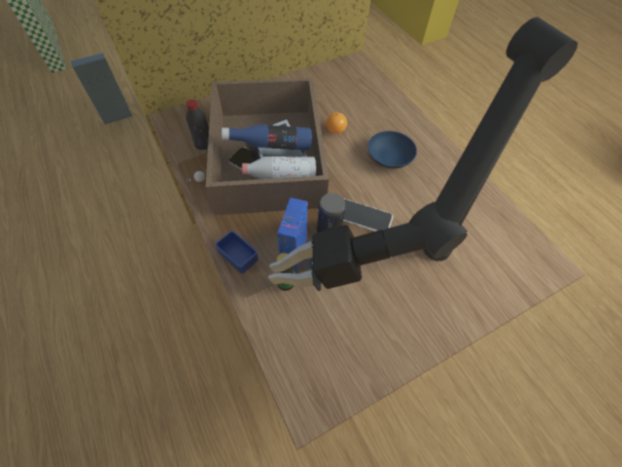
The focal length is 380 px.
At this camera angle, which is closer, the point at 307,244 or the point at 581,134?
the point at 307,244

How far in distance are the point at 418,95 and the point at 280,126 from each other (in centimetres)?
158.9

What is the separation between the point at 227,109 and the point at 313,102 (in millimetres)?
293

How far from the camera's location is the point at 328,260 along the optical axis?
0.532 m

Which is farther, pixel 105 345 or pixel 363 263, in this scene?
pixel 105 345

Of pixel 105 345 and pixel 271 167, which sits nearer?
pixel 271 167

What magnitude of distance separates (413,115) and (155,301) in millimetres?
1224

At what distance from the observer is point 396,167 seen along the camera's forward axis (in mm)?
1071

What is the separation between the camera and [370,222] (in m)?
0.996

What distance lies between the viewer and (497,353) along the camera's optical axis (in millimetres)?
1463

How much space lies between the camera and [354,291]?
2.954 feet

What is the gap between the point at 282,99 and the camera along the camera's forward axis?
1.178 metres

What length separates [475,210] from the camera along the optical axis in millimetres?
1037

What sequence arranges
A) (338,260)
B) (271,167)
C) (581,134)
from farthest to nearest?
(581,134)
(271,167)
(338,260)

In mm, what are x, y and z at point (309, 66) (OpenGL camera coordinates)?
(-5, 606, -1365)

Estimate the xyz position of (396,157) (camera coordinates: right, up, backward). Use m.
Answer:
(0.256, 0.230, -1.131)

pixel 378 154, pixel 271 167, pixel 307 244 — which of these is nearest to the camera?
pixel 307 244

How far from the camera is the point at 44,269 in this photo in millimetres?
1605

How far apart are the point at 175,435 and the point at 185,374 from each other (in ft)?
0.659

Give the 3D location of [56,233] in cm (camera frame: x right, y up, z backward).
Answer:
(-115.4, 0.2, -170.4)

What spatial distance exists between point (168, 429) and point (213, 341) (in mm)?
323

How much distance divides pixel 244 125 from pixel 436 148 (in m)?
0.606

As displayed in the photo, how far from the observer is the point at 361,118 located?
1.225m
